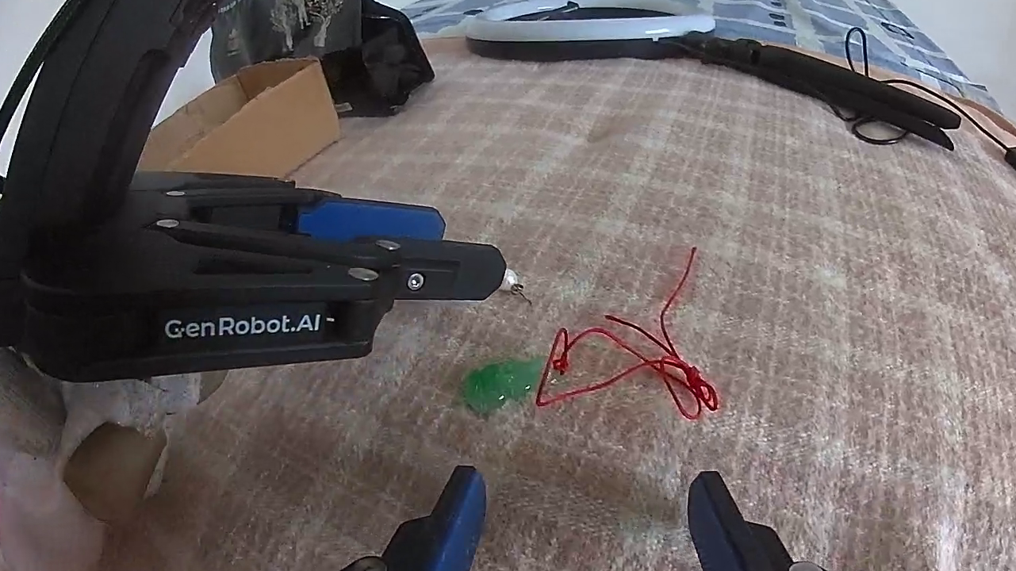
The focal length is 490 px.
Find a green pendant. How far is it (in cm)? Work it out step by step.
Location: (499, 386)
Endpoints: (463, 399), (541, 368)
Size in the image = sqrt((541 - 463)**2 + (399 - 368)**2) = 84 px
True size ~ 2.8 cm
Depth = focal length * true size / size in the image = 490 * 2.8 / 84 = 16.3 cm
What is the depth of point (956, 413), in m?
0.138
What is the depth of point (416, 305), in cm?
18.7
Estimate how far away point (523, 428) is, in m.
0.150
